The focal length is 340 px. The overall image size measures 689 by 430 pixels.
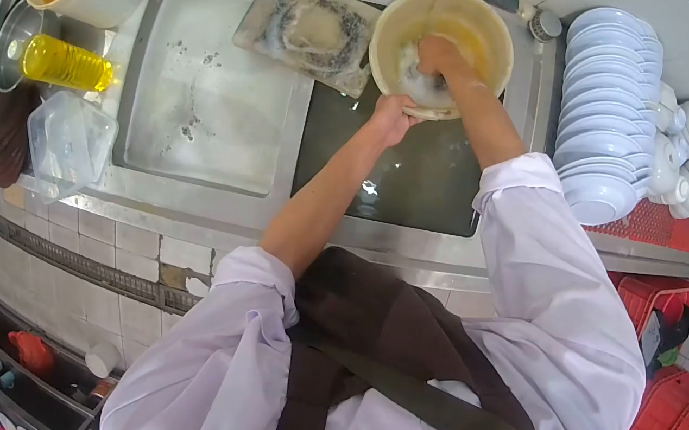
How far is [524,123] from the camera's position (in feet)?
2.17

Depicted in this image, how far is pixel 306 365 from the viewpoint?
0.826ft

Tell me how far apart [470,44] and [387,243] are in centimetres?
48.2

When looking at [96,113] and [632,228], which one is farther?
[632,228]

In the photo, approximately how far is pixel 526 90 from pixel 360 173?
0.47 meters

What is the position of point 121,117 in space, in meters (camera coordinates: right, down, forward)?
(-0.523, -0.213, 0.628)

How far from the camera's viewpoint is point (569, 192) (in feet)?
1.92

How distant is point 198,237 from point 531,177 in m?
0.62

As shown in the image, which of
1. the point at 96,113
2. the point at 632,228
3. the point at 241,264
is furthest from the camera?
the point at 632,228

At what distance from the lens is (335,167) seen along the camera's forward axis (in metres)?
0.48

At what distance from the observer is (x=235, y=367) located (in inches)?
8.01

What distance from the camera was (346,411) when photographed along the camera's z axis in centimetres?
19.9

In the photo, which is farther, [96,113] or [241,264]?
[96,113]

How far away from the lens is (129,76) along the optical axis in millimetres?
618

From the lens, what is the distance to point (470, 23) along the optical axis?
0.54 metres

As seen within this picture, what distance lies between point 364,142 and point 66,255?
7.126 ft

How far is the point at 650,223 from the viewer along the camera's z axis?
0.73m

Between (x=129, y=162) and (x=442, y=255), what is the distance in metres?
0.77

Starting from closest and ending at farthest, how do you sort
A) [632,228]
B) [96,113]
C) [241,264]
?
[241,264]
[96,113]
[632,228]

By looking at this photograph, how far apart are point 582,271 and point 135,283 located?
2.07 m

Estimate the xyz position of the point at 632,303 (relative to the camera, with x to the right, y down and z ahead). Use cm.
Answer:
(120.2, 41.1, 98.3)

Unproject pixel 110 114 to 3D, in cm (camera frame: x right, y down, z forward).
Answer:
(-54.8, -21.8, 60.7)

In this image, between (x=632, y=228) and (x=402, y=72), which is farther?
(x=632, y=228)
